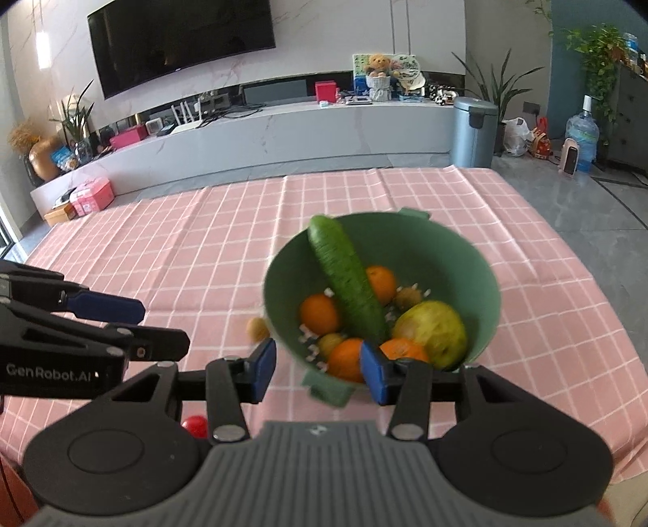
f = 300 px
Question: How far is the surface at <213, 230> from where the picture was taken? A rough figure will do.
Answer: Somewhere near 0.47 m.

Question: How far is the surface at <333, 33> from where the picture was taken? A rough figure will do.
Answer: Somewhere near 1.38 m.

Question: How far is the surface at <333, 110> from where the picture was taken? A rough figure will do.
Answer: Somewhere near 1.51 m.

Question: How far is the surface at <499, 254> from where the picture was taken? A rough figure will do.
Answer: Somewhere near 0.36 m.

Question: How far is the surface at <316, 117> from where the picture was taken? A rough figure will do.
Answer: Somewhere near 1.53 m.

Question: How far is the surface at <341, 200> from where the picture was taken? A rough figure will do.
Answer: Somewhere near 0.49 m.

